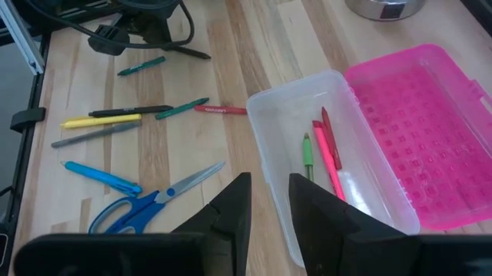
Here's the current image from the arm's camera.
Compared with the fingertips, the dark green pen @ x=152, y=62 sits off to the side by 0.174 metres to the left.
To be level with the yellow pencil, the gripper must still advance 0.283 metres.
The left/right displacement of the yellow pencil relative to the tool tip is 0.264 metres to the left.
In gripper coordinates, the vertical delta from the gripper's pointing axis to the dark green pen @ x=152, y=62 is 0.031 metres up.
The remaining forward travel before the fingers are even with the dark green pen @ x=152, y=62 is 0.354 metres.
